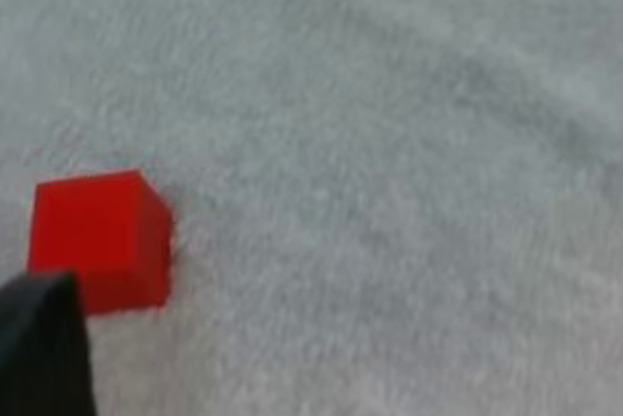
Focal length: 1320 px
A gripper closing on the red cube seen at column 101, row 229 needs an opening of about 5.2 cm.
